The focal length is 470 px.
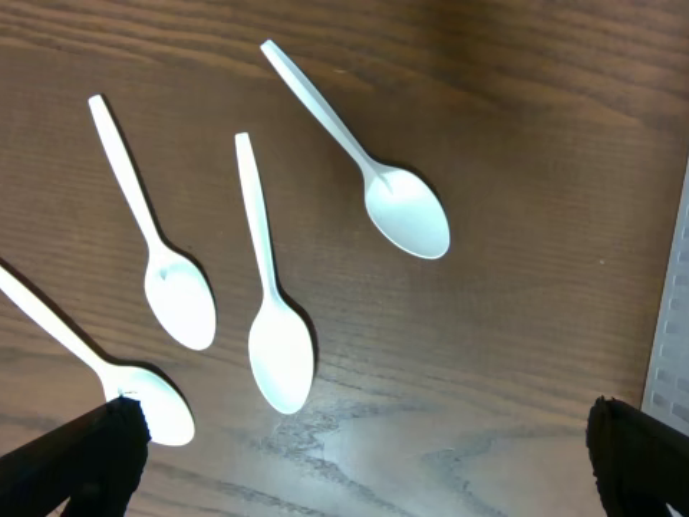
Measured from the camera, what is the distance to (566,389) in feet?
0.883

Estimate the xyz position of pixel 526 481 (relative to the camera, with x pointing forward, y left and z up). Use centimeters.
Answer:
(27.0, -10.8, -13.2)

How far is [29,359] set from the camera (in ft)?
0.968

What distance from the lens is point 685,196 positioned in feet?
0.863

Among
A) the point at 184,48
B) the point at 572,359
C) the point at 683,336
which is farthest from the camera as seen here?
the point at 184,48

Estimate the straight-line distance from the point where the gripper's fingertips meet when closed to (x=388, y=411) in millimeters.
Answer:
192

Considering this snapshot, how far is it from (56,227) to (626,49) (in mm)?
363

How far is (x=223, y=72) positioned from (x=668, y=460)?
290mm

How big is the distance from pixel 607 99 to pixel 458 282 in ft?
0.460

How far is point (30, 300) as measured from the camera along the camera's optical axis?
0.294 meters

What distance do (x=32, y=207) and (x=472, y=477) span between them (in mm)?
317

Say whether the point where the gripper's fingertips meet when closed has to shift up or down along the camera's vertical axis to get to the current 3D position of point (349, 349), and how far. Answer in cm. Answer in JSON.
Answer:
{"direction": "down", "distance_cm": 2.1}

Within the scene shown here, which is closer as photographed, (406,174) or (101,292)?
(406,174)

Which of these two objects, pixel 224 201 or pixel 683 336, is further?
pixel 224 201

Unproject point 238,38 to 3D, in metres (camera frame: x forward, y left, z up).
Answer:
(0.287, 0.064, 0.135)

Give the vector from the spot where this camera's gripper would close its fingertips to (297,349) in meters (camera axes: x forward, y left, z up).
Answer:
(0.184, 0.030, -0.020)

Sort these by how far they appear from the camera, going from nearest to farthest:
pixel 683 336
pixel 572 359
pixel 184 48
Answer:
1. pixel 683 336
2. pixel 572 359
3. pixel 184 48

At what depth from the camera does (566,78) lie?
272mm

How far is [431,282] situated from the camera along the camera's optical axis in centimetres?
27.6

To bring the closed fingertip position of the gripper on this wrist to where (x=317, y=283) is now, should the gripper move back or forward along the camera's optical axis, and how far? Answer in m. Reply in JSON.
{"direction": "forward", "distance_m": 0.186}

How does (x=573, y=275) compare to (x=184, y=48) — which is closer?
(x=573, y=275)

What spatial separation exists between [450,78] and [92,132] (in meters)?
0.222

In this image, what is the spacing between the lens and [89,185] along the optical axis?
0.962ft

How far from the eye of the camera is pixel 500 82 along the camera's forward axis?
275 millimetres

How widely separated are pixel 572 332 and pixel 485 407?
67 millimetres

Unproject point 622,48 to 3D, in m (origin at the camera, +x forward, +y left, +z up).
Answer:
(0.269, -0.166, 0.125)

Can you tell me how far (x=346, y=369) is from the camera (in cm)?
28.0
